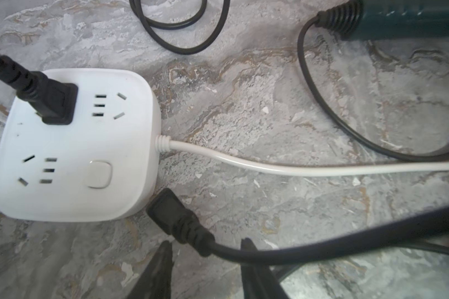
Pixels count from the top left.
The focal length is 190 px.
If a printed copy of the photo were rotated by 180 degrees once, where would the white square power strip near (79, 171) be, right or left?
right

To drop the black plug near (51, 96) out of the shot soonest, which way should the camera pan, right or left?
right

